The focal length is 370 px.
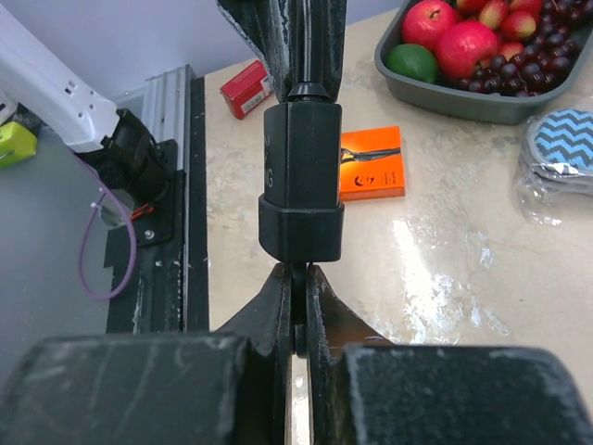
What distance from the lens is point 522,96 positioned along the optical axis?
0.438 m

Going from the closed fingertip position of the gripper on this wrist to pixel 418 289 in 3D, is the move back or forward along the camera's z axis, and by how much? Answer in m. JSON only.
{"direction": "forward", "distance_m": 0.266}

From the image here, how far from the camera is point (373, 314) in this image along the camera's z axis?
0.416 metres

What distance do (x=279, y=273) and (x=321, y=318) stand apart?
0.139 feet

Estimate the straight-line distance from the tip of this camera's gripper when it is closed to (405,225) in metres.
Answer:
0.332

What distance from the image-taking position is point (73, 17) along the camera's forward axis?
2.042ft

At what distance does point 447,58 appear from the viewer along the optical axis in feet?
1.600

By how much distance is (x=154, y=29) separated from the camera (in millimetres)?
659

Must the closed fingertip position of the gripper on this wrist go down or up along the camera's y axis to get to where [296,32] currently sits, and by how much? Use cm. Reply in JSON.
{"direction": "up", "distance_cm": 7.7}

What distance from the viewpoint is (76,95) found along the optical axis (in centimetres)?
40.9

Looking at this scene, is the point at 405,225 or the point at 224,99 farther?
the point at 224,99

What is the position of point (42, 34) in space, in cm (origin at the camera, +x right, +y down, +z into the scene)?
(-46.3, -34.2, 63.7)

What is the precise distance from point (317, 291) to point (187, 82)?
71.4cm

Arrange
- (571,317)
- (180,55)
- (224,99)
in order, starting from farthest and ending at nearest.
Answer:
(180,55)
(224,99)
(571,317)

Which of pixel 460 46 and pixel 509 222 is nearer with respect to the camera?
pixel 509 222

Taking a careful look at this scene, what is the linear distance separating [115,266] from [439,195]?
469 mm

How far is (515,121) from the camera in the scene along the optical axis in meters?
0.465

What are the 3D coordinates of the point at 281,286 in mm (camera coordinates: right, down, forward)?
(-7, 18, 115)

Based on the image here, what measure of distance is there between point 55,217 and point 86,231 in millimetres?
89

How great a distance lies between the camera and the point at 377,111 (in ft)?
1.807

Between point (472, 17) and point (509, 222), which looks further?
point (472, 17)

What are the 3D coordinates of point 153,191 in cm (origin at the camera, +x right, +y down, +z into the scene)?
(-22.8, -5.6, 55.1)

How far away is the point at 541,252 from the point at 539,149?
113mm

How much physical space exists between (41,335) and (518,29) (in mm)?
782

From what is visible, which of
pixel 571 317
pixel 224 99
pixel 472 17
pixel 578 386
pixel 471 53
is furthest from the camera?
pixel 224 99

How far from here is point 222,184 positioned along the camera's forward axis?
0.567 m

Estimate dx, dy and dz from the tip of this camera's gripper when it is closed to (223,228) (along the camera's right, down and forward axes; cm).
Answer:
(-11.4, -1.7, 37.8)
